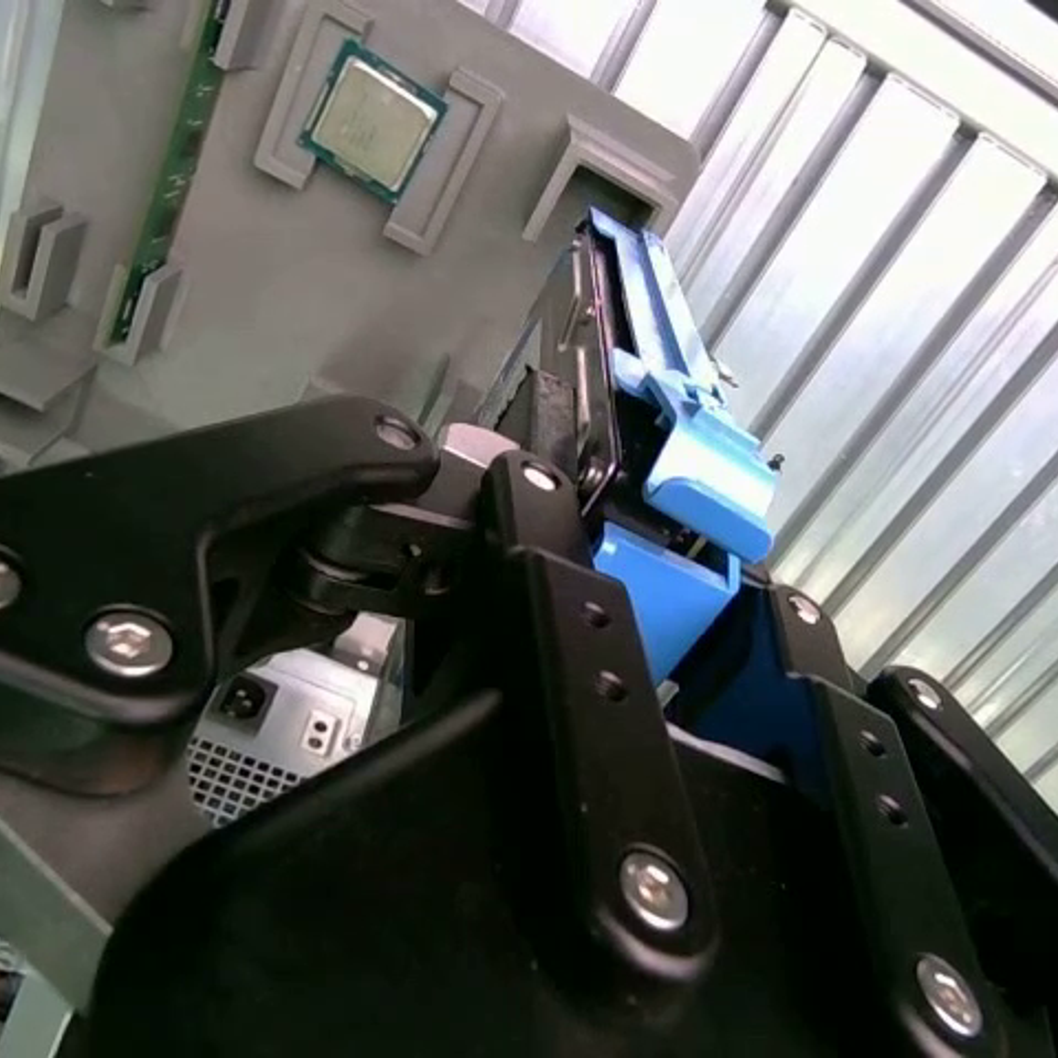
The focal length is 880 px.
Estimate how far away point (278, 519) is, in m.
0.090
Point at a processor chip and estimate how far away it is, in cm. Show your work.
Location: (371, 126)
Endpoints: (325, 92), (422, 153)
Apparent span = sqrt((422 - 325)^2 + (153 - 92)^2) = 115 px
Actual span ≈ 3.5 cm
Distance = focal length * actual span / apparent span = 880 * 3.5 / 115 = 26.8 cm
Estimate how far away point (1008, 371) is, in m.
0.343
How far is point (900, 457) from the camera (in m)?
0.363
